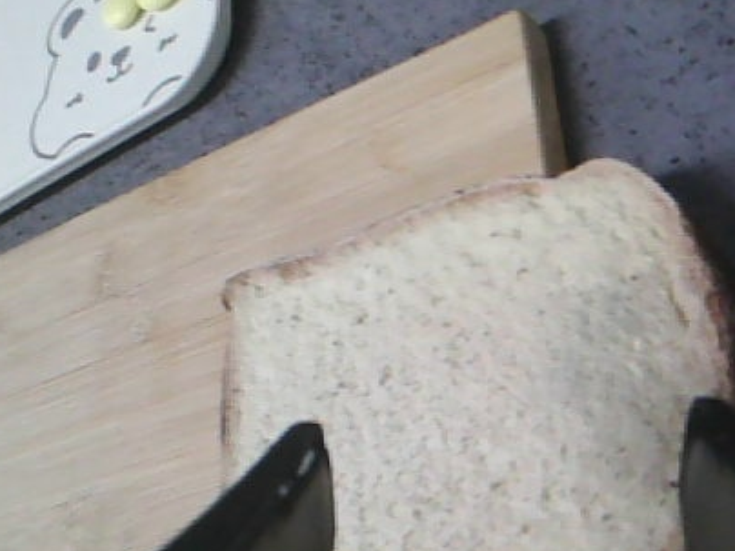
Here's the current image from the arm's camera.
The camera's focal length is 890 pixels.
What is the distance between the camera and the bread in cm? Use a full sentence.
Answer: Along the camera's viewing axis, the bread is 20.7 centimeters out.
can u tell if the white tray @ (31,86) is left or right of gripper
Use a full sentence.
Answer: Compared with the jaws, the white tray is off to the left.
Compute the distance along the gripper's forward axis from the finger tips to the white tray. I need it in cm. Use a full sentence.
Answer: Measured along the approach axis, the fingertips are short of the white tray by 31.9 centimeters.
Tell me if the tool tip is pointed at the bread with no more than 1 centimeter of miss. Return a boolean.
Answer: false
